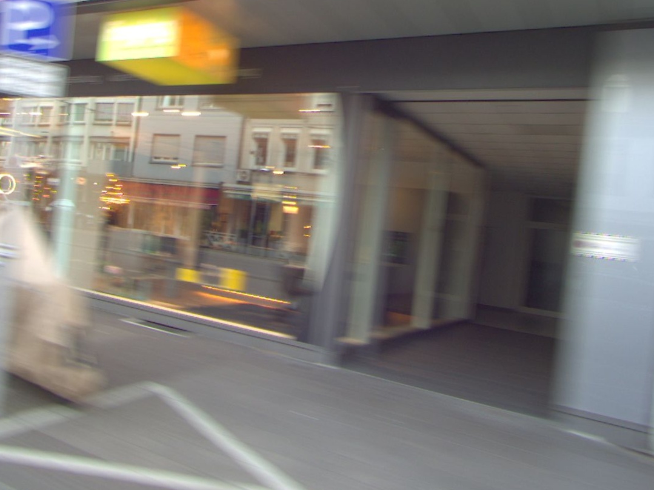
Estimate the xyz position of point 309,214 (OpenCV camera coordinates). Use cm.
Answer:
(-41, -66, 1320)

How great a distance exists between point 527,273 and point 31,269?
13.7m

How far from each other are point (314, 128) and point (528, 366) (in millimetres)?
4640

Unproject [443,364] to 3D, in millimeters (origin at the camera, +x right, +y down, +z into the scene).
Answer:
(1434, 1426, 7604)

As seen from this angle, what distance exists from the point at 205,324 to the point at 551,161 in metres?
6.48

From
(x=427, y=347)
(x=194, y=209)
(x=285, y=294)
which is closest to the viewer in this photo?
(x=427, y=347)

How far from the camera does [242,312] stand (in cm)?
923

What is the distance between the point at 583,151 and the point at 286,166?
319 inches

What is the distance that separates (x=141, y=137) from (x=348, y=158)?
7790 mm

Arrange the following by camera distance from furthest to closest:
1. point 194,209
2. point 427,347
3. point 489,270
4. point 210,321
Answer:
point 489,270
point 194,209
point 427,347
point 210,321

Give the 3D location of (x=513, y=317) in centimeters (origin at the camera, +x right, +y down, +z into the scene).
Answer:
(466, 174, 1553)

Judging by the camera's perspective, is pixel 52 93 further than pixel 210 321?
No

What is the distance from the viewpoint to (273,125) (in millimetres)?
9785

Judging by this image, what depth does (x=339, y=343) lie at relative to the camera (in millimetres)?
6687

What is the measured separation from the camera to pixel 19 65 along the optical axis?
12.9 ft

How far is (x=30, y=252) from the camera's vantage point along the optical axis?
14.6 feet

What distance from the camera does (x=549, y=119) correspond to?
7.33 meters

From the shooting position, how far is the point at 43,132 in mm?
14016

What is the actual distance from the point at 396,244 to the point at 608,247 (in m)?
9.95

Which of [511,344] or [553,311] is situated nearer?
[511,344]

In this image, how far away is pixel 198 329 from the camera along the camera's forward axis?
742 cm

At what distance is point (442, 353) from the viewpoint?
8.34 metres

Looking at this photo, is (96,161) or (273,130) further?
(273,130)
